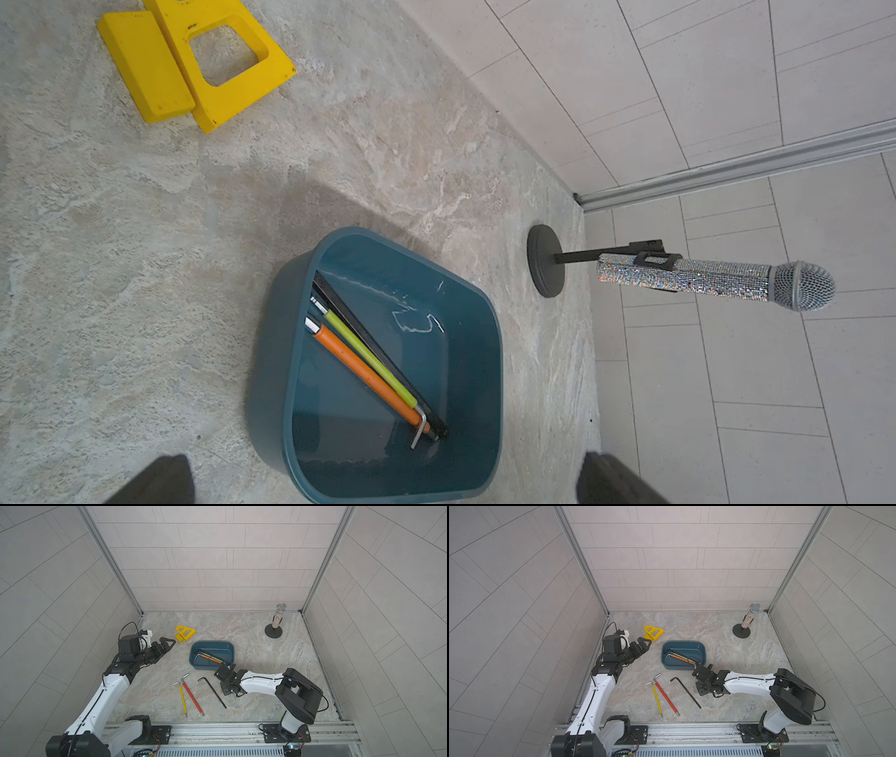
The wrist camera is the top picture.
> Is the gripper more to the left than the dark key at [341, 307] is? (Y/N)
N
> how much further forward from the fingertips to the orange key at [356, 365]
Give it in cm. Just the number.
19.4
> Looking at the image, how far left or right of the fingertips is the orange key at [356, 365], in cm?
2.6 left
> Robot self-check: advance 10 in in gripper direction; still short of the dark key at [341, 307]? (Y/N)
N
